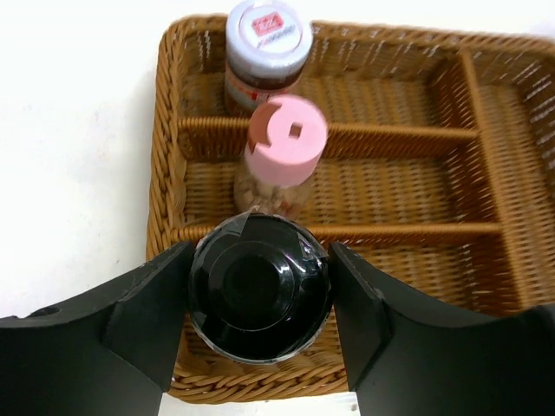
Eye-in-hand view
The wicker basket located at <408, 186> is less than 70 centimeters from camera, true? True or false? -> true
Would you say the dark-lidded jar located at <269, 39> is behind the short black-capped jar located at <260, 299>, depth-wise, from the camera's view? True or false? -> true
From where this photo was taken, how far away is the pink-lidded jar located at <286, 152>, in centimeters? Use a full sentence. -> The camera sees the pink-lidded jar located at <286, 152> at a depth of 19.6 centimeters.
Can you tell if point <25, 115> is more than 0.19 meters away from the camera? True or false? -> true
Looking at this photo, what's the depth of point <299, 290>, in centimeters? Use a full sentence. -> From the lens, point <299, 290> is about 12.5 centimeters away.
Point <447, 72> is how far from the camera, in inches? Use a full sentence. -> From where the picture was taken, point <447, 72> is about 13.0 inches away.
